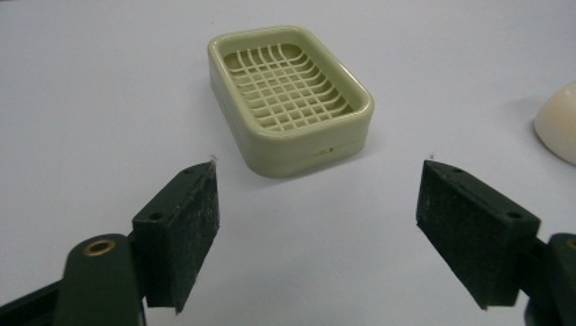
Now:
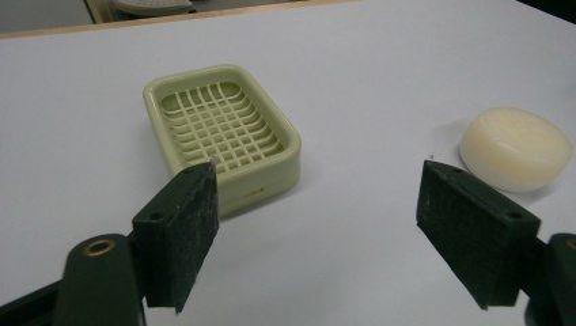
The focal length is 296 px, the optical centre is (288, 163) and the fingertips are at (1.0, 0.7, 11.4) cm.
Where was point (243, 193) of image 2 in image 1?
[312, 152]
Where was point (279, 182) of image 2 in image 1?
[349, 143]
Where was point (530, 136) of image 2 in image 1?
out of view
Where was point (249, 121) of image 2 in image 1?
[313, 83]
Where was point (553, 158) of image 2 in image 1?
out of view
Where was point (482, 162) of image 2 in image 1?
[564, 136]
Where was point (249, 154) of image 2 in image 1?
[316, 113]
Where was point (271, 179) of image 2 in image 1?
[340, 139]
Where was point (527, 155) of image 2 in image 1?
out of view
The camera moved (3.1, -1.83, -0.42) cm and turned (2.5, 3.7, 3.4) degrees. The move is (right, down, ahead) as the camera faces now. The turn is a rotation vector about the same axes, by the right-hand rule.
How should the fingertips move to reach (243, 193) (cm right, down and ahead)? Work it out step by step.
In image 1: (312, 152)
Lens distortion: small
Corrected for the turn = (312, 152) rotated by (-2.5, -3.7, -3.4) degrees = (293, 164)
Parallax in x = 293 − 243 = 50 px
Pixels from centre = 293 − 288 = 5 px
Depth = (focal length × move right − pixels from centre × move ahead) ÷ parallax = (296 × 3.1 − 5 × (-0.42)) ÷ 50 = (917.6 − (-2.1)) ÷ 50 = 919.7 ÷ 50 = 18.4 cm
Right of the camera = (x − centre x) × depth ÷ focal length = (243 − 288) × 18.4 ÷ 296 = -2.8 cm
Down from the camera = (y − centre y) × depth ÷ focal length = (193 − 163) × 18.4 ÷ 296 = 1.9 cm
From the fingertips = (right, down, depth) − fingertips = (-2.8, 1.9, 18.4) − (1.0, 0.7, 11.4) = (-3.8, 1.2, 7.0) cm
Between the fingers? no
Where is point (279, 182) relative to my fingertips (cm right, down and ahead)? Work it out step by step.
In image 1: (349, 143)
Lens distortion: small
Corrected for the turn = (349, 143) rotated by (-2.5, -3.7, -3.4) degrees = (328, 153)
Parallax in x = 328 − 279 = 49 px
Pixels from centre = 328 − 288 = 40 px
Depth = (focal length × move right − pixels from centre × move ahead) ÷ parallax = (296 × 3.1 − 40 × (-0.42)) ÷ 49 = (917.6 − (-16.8)) ÷ 49 = 934.4 ÷ 49 = 19.1 cm
Right of the camera = (x − centre x) × depth ÷ focal length = (279 − 288) × 19.1 ÷ 296 = -0.6 cm
Down from the camera = (y − centre y) × depth ÷ focal length = (182 − 163) × 19.1 ÷ 296 = 1.2 cm
From the fingertips = (right, down, depth) − fingertips = (-0.6, 1.2, 19.1) − (1.0, 0.7, 11.4) = (-1.6, 0.5, 7.7) cm
Between the fingers? no
